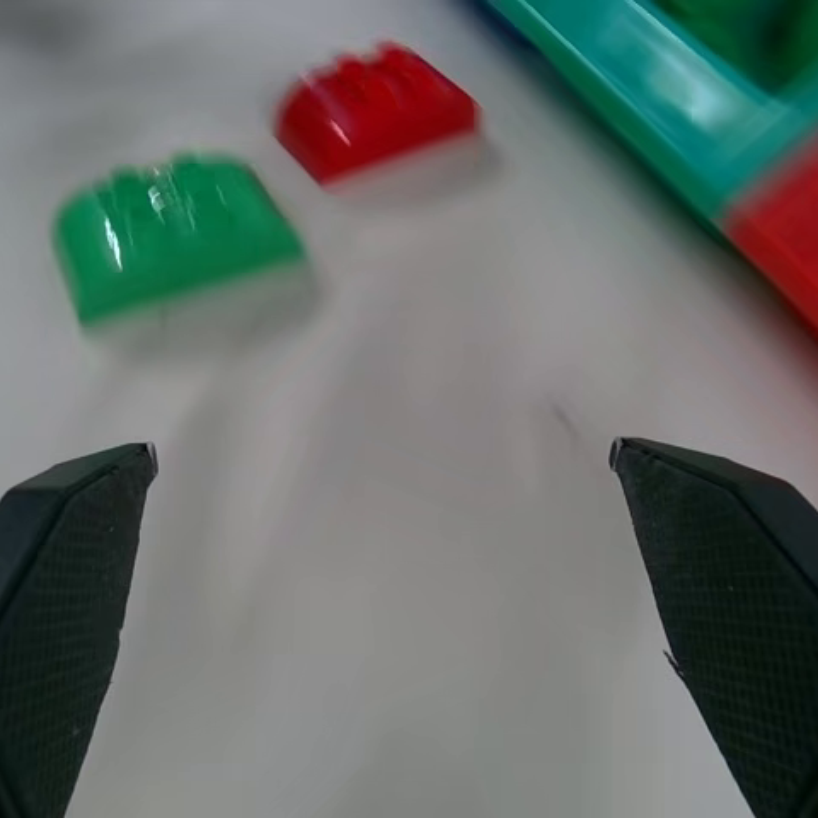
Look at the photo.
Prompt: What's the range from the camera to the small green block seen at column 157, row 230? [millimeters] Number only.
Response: 170

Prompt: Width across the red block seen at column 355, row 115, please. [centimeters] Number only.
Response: 3.6

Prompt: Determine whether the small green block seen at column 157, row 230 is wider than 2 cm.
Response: Yep.

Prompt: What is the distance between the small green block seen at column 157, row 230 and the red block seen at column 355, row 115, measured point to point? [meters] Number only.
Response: 0.076

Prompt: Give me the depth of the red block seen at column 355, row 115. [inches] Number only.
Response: 8.1

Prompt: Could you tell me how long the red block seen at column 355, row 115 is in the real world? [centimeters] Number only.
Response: 5.7

